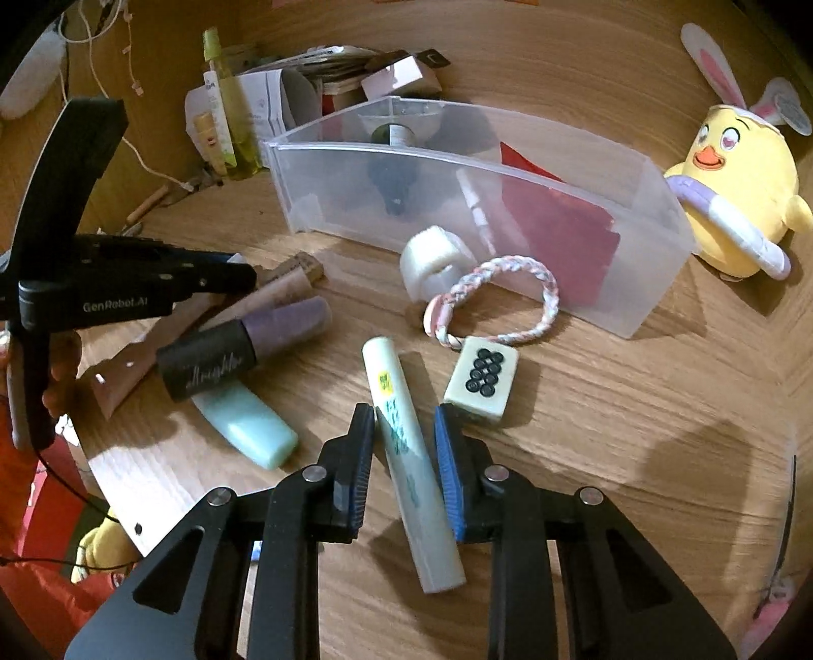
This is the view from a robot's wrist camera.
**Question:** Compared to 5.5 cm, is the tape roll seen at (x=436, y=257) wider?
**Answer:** No.

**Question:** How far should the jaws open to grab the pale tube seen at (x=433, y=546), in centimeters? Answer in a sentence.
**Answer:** The true width of the pale tube seen at (x=433, y=546) is 1.4 cm.

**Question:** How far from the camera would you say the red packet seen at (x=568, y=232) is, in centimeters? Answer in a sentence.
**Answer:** In camera coordinates, the red packet seen at (x=568, y=232) has a depth of 12.6 cm.

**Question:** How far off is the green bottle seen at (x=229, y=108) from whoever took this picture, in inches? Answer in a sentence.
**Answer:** The distance from the camera to the green bottle seen at (x=229, y=108) is 10.1 in.

